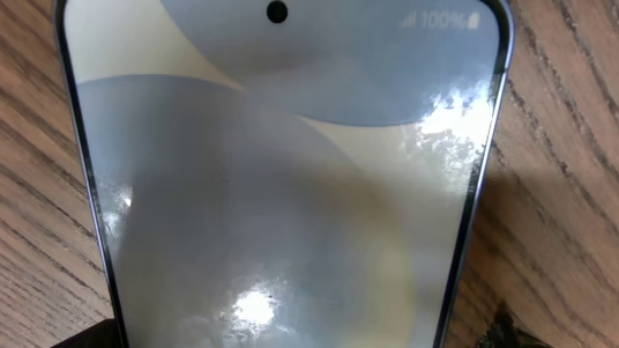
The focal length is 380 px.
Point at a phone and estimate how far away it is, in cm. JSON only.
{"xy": [277, 208], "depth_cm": 7.1}
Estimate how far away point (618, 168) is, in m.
0.076
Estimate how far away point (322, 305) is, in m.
0.080
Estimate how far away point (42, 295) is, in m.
0.095
